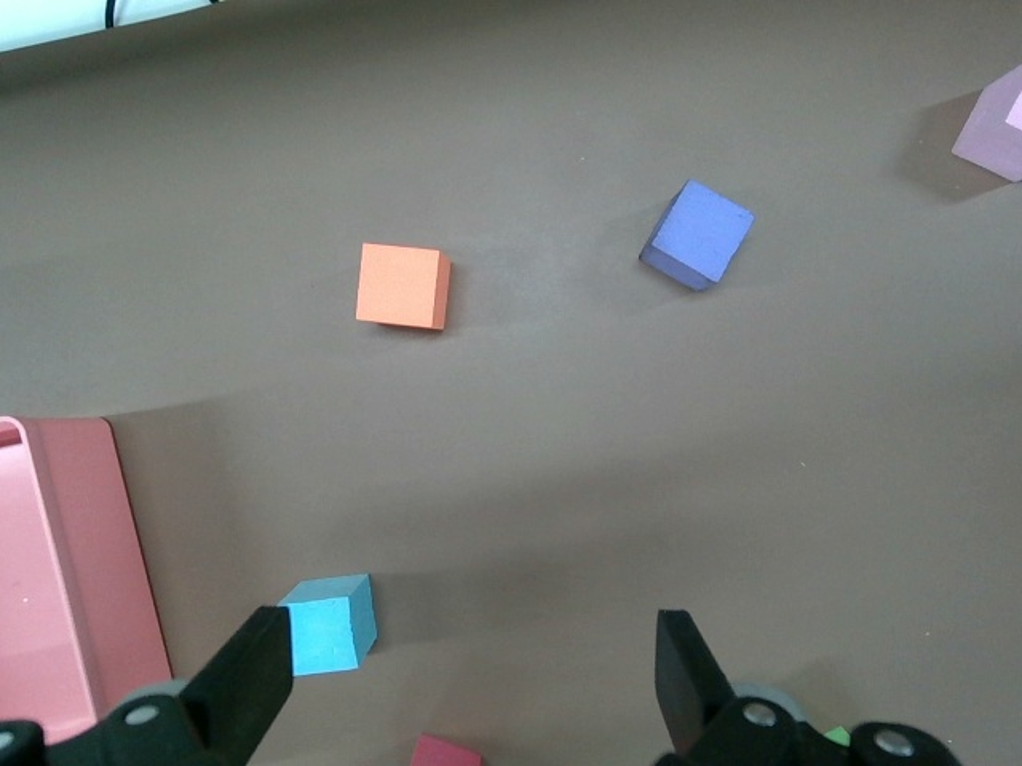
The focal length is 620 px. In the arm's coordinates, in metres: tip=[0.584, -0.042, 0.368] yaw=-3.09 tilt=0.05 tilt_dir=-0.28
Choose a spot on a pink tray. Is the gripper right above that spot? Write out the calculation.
Pink tray: pixel (80, 626)
Spot straight below the gripper: (525, 429)
Offset right in the picture ≈ -0.332 m
Offset up in the picture ≈ -0.132 m
Picture right, in the arm's axes = (cos(yaw), sin(yaw)) = (cos(-3.09), sin(-3.09)) = (-0.999, -0.052)
Picture up, in the arm's axes = (-sin(yaw), cos(yaw)) = (0.052, -0.999)
Move = offset right * picture right + offset up * picture up = -0.332 * (-0.999, -0.052) + (-0.132) * (0.052, -0.999) = (0.325, 0.149) m
Target = tip + move = (0.584, -0.042) + (0.325, 0.149) = (0.909, 0.107) m
Distance to move = sqrt(0.325^2 + 0.149^2) = 0.358 m
Lined up (within 0.02 m)? 0.358 >= 0.02, so no
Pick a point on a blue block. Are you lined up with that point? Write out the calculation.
Blue block: pixel (697, 238)
Spot straight below the gripper: (525, 429)
Offset right in the picture ≈ 0.135 m
Offset up in the picture ≈ 0.153 m
Picture right, in the arm's axes = (cos(yaw), sin(yaw)) = (cos(-3.09), sin(-3.09)) = (-0.999, -0.052)
Picture up, in the arm's axes = (-sin(yaw), cos(yaw)) = (0.052, -0.999)
Move = offset right * picture right + offset up * picture up = 0.135 * (-0.999, -0.052) + 0.153 * (0.052, -0.999) = (-0.127, -0.160) m
Target = tip + move = (0.584, -0.042) + (-0.127, -0.160) = (0.457, -0.202) m
Distance to move = sqrt((-0.127)^2 + (-0.160)^2) = 0.204 m
Lined up (within 0.02 m)? 0.204 >= 0.02, so no
